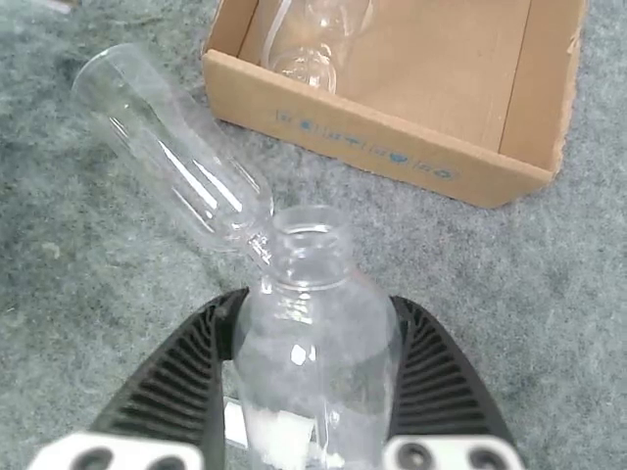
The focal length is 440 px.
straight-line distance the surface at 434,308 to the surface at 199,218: 13 cm
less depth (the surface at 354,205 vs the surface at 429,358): the surface at 429,358
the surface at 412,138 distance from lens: 18 cm
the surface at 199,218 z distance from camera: 22 cm
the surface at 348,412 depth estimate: 12 cm
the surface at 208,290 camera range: 21 cm
